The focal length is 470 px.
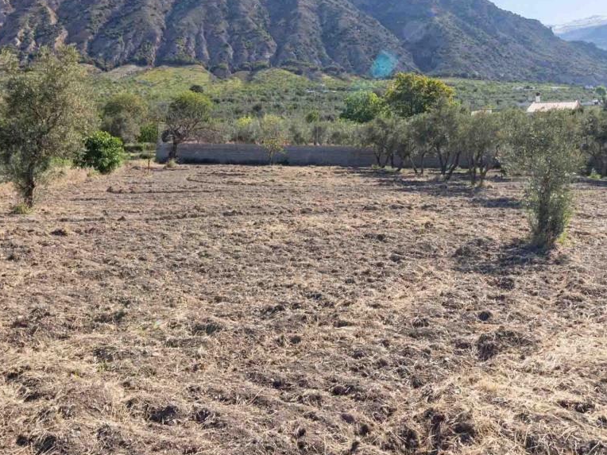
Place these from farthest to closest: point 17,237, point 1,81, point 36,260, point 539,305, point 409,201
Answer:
point 409,201 → point 1,81 → point 17,237 → point 36,260 → point 539,305

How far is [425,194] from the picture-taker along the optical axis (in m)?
22.6

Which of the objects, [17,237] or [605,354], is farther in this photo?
[17,237]

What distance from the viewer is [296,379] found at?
5.98 meters

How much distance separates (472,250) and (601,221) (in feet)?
22.2

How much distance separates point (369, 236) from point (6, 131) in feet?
41.2

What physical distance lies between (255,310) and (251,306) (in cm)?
24

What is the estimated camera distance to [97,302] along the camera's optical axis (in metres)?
8.44

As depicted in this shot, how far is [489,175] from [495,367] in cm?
2835

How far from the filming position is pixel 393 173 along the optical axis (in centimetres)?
3390

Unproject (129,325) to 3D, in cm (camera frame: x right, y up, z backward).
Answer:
(-266, -142, -751)

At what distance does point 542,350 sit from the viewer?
22.3 feet

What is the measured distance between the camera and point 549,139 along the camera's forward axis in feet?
50.2

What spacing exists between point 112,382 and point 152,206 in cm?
1317

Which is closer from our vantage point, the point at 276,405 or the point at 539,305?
the point at 276,405

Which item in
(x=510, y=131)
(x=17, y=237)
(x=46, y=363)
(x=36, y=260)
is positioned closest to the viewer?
(x=46, y=363)

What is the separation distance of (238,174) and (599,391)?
91.4ft

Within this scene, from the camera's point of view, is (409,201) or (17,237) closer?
(17,237)

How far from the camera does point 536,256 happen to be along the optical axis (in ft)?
37.9

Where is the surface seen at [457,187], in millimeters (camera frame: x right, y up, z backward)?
(8457, 2377, -25562)

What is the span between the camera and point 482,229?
14560 mm

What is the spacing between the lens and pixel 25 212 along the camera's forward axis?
16.7 meters

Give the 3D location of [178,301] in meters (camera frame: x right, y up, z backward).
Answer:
(-2.18, -1.22, -8.49)
